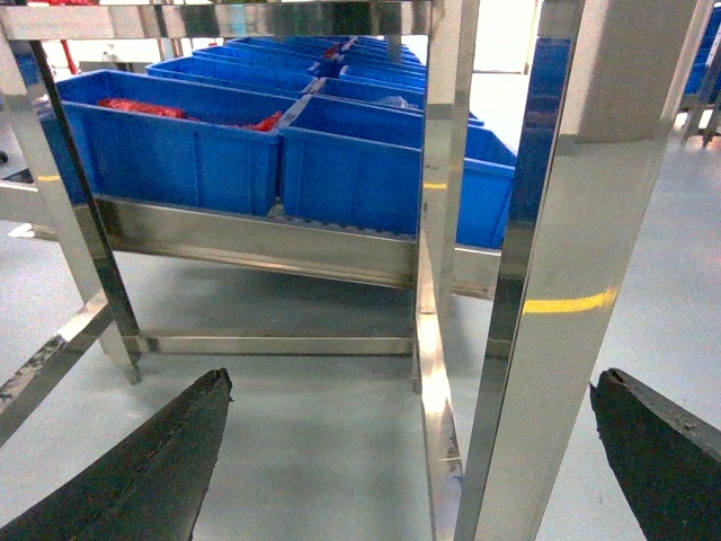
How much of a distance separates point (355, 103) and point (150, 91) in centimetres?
48.5

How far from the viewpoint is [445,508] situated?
471mm

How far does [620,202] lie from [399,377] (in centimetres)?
79.3

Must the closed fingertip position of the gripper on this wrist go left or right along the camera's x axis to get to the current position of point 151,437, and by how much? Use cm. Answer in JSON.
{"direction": "left", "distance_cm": 4.6}

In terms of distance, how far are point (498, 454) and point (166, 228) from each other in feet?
2.524

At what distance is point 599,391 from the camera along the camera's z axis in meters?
0.098

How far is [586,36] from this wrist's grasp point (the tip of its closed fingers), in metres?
0.123

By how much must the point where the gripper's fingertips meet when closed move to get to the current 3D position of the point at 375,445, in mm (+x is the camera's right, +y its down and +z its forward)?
(5, 264, 679)

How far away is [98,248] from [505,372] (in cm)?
77.0

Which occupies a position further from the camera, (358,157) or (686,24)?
(358,157)

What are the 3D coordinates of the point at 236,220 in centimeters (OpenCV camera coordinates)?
(-24.1, -11.0, 82.6)

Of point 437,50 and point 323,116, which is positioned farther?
point 323,116

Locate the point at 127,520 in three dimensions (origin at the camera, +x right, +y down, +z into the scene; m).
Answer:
(-0.037, 0.037, 0.069)

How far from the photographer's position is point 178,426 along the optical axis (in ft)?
0.266

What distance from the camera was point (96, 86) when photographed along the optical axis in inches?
39.36

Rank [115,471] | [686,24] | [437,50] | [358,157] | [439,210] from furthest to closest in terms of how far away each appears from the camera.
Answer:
[358,157] → [439,210] → [437,50] → [686,24] → [115,471]

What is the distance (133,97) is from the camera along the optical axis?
3.507ft

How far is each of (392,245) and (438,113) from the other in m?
0.286

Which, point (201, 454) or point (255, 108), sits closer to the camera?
point (201, 454)

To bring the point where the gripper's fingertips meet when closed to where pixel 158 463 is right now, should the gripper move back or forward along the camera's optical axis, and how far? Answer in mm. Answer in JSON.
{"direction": "back", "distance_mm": 26}

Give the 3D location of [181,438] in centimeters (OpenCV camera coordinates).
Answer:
(-3.4, 2.9, 8.2)

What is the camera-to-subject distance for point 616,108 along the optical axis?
0.485 feet

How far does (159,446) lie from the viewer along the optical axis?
7.6 cm

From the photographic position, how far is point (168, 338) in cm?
92.1

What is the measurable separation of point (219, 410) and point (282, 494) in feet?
2.236

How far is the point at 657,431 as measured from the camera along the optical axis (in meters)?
0.079

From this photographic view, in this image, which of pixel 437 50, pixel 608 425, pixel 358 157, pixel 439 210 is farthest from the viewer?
pixel 358 157
